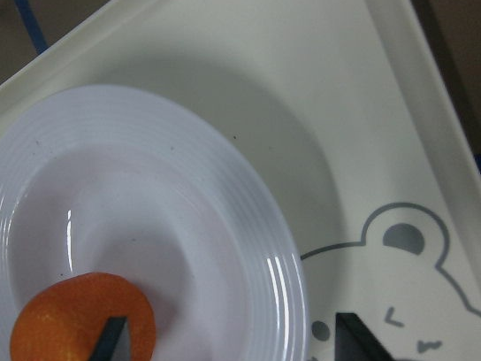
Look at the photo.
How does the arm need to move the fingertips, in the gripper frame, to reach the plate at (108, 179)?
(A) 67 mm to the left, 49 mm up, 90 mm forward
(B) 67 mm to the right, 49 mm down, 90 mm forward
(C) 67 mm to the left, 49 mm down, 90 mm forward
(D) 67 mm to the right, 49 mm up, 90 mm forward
(A)
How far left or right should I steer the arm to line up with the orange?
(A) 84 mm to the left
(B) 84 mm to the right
(A)
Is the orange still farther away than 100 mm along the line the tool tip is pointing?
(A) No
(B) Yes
(A)
